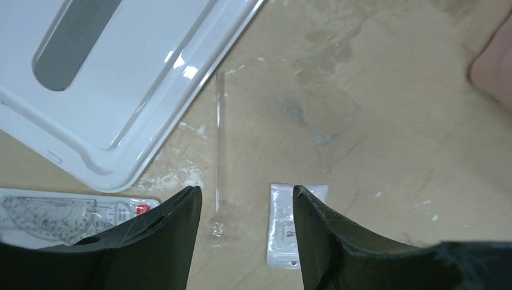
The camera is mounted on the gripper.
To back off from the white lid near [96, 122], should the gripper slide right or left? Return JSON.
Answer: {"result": "right"}
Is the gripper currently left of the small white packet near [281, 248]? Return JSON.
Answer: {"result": true}
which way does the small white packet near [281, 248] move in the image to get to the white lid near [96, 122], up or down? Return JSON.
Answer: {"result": "up"}
